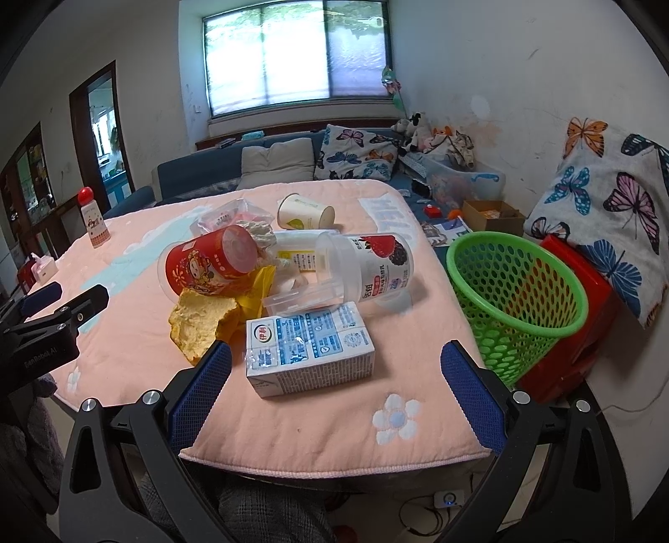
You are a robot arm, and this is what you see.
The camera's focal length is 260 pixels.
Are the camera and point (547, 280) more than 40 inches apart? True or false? false
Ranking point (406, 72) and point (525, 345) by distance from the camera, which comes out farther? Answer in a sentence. Point (406, 72) lies farther out.
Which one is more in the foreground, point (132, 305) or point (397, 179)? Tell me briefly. Point (132, 305), by the look of it.
